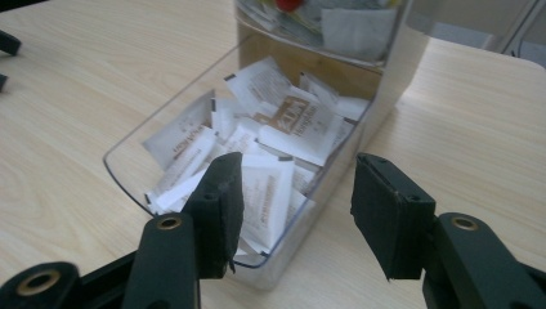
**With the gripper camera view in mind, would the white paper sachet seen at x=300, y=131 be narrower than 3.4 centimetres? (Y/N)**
N

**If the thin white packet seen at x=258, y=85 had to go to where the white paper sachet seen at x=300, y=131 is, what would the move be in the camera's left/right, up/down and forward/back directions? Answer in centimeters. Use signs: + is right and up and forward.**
[3, -4, -3]

